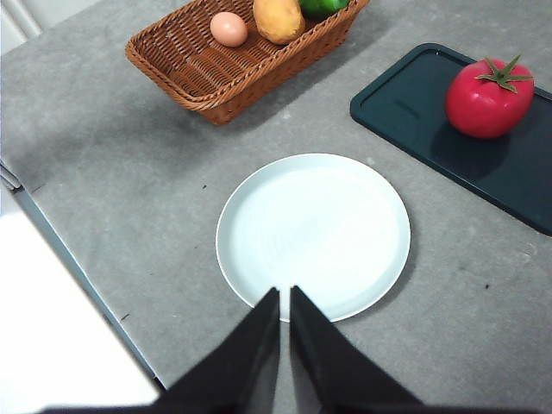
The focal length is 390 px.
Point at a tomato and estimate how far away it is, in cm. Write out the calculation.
Pixel: (486, 97)
Endpoints: (487, 58), (492, 137)
Size in pixels = √((492 - 487)² + (137 - 58)²) = 79 px
Physical size ≈ 7.8 cm
Distance from the camera = focal length × physical size / size in pixels = 390 × 7.8 / 79 = 38.5 cm
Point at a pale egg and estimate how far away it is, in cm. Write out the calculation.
Pixel: (228, 28)
Endpoints: (217, 41), (240, 17)
Size in pixels = √((240 - 217)² + (41 - 17)²) = 33 px
Physical size ≈ 4.5 cm
Distance from the camera = focal length × physical size / size in pixels = 390 × 4.5 / 33 = 53.2 cm
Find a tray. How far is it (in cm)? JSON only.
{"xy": [517, 172], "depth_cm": 39.0}
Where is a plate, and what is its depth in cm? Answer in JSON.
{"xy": [258, 207], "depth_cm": 41.3}
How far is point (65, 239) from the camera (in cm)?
43.3
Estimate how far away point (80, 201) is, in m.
0.46
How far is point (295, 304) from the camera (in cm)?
10.6
